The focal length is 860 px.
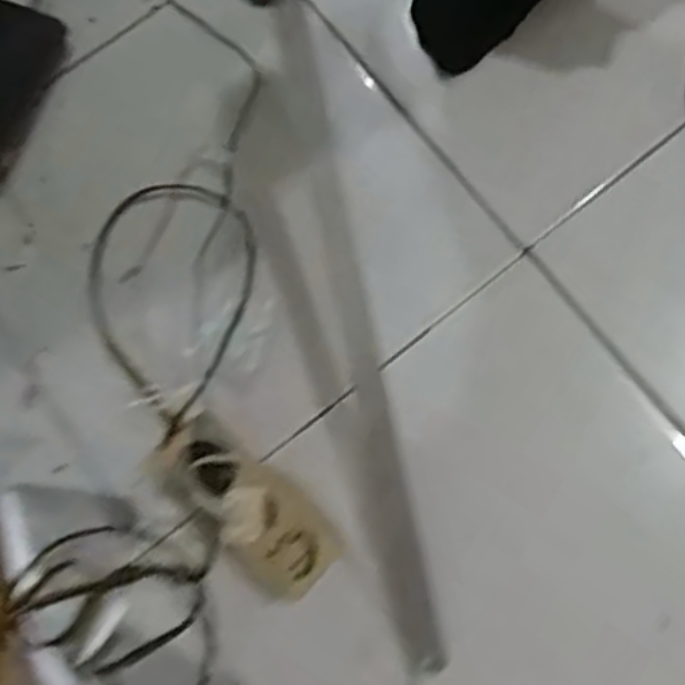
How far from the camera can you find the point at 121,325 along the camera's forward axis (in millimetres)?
760

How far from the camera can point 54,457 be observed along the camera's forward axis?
747 mm

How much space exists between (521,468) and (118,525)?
0.34 meters

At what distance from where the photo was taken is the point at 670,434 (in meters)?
0.76

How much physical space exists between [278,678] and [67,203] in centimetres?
44.0

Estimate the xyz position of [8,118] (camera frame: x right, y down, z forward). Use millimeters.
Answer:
(-308, -208, 778)

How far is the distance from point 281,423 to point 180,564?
0.14 metres

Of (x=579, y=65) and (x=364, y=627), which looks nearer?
(x=364, y=627)

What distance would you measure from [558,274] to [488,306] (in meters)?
0.08

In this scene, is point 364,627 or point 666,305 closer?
point 364,627

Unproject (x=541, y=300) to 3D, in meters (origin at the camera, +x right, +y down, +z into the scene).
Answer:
(0.179, -0.040, 0.767)

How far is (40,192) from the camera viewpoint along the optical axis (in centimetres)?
77.8

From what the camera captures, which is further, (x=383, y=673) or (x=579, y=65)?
(x=579, y=65)

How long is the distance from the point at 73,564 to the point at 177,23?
49.4cm

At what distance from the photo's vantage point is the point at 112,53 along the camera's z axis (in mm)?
792

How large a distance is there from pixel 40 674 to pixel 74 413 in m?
0.20

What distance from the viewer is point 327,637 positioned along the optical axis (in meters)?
0.70

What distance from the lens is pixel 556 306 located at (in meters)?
0.77

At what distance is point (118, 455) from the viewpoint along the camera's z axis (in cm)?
74.1

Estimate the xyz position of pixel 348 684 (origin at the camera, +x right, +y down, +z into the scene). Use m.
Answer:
(0.006, 0.256, 0.701)

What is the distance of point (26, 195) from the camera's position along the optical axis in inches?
30.60
